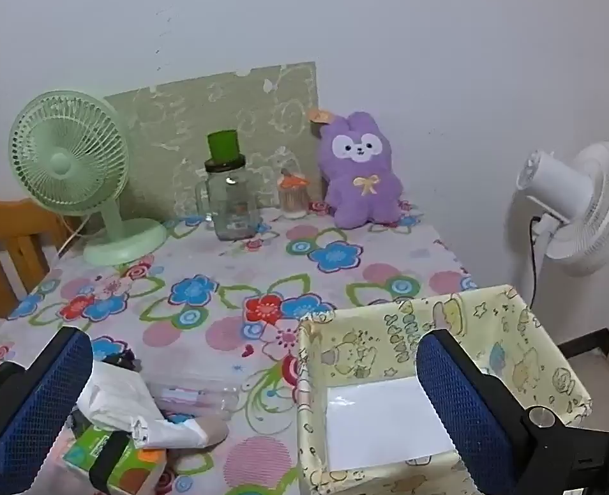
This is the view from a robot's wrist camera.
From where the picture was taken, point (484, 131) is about 766mm away.
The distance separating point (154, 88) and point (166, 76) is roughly 33mm.
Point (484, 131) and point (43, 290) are 923mm apart.
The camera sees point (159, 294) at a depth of 547mm.
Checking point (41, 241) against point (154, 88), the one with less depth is point (154, 88).
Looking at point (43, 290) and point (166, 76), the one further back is point (166, 76).
